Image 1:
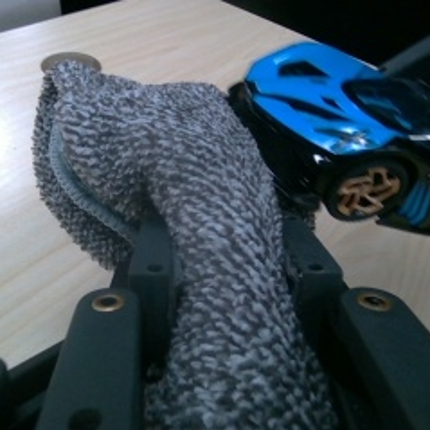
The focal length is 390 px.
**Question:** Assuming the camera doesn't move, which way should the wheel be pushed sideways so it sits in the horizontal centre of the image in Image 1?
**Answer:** Left.

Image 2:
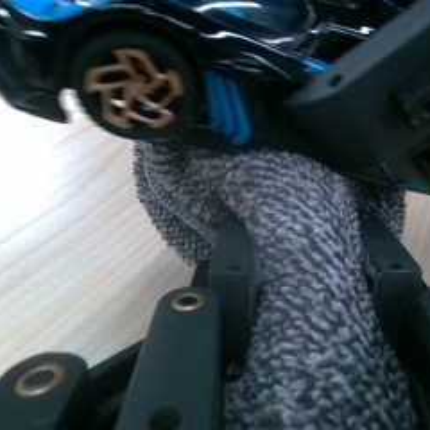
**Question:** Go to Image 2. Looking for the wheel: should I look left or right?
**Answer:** Left.

